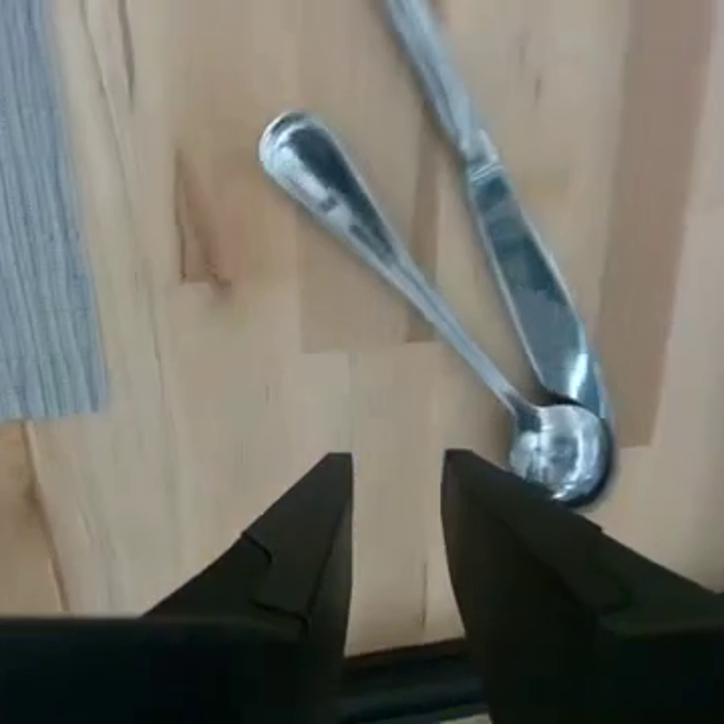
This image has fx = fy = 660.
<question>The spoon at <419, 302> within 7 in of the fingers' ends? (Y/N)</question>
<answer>Y.</answer>
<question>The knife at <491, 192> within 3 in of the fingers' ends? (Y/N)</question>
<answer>N.</answer>
